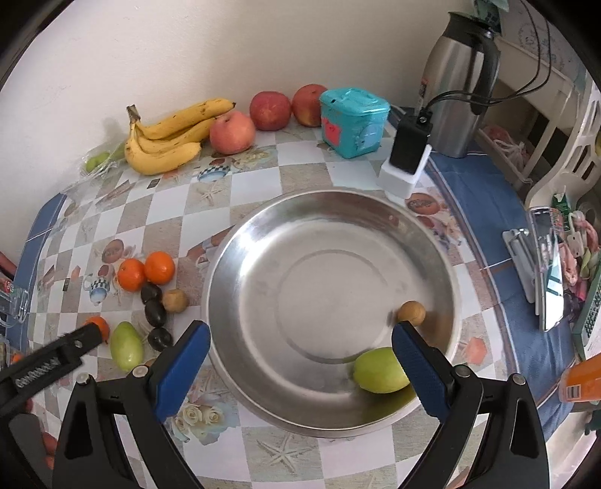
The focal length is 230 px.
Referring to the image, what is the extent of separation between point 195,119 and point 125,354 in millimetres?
365

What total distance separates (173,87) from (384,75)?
16.68 inches

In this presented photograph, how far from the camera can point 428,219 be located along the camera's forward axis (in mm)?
252

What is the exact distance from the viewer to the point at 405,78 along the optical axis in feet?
1.120

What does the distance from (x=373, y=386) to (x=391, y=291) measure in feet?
0.320

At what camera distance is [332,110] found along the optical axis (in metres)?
0.252

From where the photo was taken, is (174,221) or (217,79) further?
(217,79)

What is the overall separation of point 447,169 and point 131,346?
0.485 m

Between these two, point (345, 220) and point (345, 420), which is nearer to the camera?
point (345, 420)

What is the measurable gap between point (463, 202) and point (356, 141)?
0.178 m

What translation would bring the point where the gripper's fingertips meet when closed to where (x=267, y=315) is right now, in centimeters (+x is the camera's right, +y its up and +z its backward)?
(-3.1, -1.7, -8.1)

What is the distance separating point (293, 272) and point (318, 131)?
0.261 metres

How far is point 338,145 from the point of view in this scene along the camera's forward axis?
0.974ft

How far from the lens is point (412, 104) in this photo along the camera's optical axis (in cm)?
39.4

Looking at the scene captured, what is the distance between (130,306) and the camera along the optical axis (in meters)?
0.220

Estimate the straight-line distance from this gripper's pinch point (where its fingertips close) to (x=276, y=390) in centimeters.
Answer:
8.7

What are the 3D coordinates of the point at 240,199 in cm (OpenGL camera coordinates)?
(-7.5, 7.4, -27.8)

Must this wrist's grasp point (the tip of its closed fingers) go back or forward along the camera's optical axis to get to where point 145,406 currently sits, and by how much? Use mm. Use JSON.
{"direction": "back", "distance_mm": 81}

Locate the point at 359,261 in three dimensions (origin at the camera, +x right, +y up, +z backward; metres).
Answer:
(0.061, -0.003, -0.232)

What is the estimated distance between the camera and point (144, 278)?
0.729 feet

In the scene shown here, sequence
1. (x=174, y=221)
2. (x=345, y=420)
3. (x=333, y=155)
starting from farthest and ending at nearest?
(x=333, y=155)
(x=174, y=221)
(x=345, y=420)

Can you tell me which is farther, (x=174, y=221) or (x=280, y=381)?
(x=174, y=221)

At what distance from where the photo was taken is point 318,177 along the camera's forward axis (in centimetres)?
29.0

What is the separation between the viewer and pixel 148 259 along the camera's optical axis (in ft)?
0.700

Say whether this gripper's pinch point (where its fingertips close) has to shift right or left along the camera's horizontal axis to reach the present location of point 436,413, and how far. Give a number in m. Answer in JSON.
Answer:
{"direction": "right", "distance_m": 0.049}

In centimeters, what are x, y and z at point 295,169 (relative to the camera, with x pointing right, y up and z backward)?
(-0.6, 12.2, -30.0)

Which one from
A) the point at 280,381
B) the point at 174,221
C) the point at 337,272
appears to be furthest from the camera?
the point at 174,221
